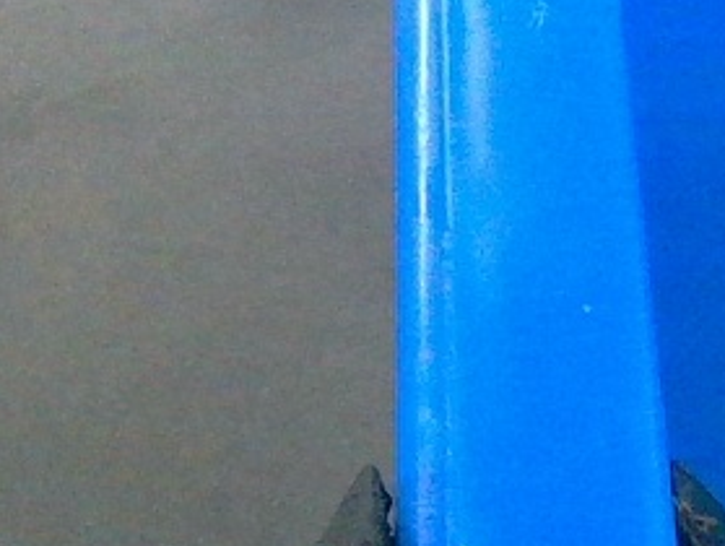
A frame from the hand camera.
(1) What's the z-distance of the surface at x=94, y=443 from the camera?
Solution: 49.0 centimeters
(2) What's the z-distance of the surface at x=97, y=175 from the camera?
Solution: 72.4 centimeters
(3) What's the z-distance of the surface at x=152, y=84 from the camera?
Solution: 83.6 centimeters
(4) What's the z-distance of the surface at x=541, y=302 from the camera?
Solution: 7.8 centimeters
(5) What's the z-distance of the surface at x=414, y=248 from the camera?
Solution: 8.0 centimeters
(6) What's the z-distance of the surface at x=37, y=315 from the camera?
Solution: 58.6 centimeters
